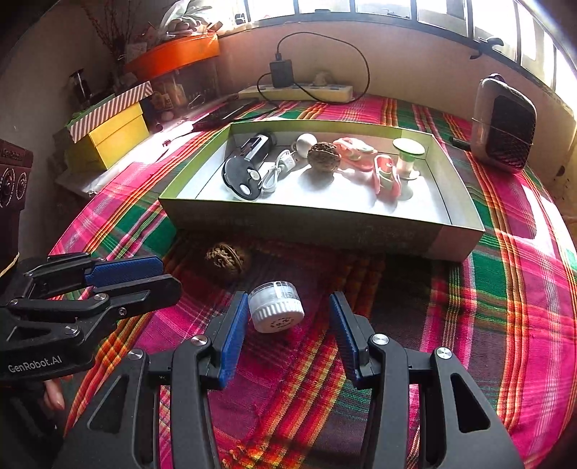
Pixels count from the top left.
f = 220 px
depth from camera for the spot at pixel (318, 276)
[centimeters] 14.1
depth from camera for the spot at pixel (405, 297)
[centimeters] 12.3
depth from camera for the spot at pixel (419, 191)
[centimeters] 18.0
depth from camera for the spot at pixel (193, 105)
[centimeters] 48.2
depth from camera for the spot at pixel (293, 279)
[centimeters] 14.2
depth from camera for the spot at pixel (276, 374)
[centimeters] 10.5
